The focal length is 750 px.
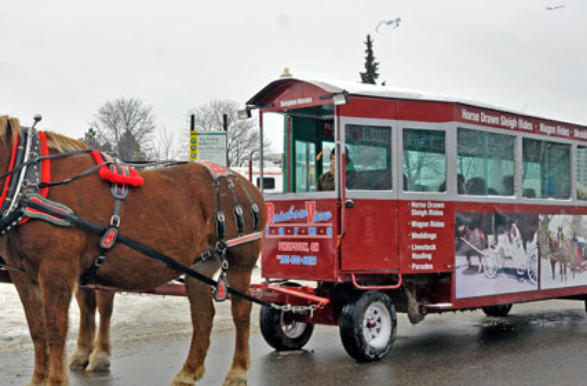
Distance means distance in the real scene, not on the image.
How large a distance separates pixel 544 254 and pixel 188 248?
5.15 meters

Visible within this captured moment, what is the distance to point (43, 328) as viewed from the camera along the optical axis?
5.54 m

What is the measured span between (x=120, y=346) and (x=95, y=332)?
0.43 m

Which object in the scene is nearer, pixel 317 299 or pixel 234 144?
pixel 317 299

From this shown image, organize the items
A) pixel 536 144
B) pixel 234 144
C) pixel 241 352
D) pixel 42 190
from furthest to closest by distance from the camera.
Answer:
1. pixel 234 144
2. pixel 536 144
3. pixel 241 352
4. pixel 42 190

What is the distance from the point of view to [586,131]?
10.2 m

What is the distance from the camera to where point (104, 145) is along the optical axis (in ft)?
186

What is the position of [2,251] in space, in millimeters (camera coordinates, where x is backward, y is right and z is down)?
(-5359, -2091, 420)

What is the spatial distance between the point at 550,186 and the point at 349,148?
11.3 ft

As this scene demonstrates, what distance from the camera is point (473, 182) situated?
8.32 meters

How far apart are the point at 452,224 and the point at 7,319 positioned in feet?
19.0

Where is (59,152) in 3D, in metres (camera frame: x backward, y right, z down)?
(-5.75, -1.79, -0.31)

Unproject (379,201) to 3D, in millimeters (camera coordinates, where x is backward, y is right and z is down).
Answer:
(-7491, 856, 90)

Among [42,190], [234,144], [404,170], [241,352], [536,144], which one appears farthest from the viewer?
[234,144]

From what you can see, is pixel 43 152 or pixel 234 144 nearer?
pixel 43 152

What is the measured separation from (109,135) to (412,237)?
5465cm

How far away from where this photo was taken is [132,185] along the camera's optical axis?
5.75 metres

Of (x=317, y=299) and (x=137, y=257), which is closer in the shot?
(x=137, y=257)

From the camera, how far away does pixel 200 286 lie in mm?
6342

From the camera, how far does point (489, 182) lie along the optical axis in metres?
8.58

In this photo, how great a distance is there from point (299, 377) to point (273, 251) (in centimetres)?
164

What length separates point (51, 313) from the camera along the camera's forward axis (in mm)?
5175

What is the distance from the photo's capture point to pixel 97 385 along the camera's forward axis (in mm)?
6330
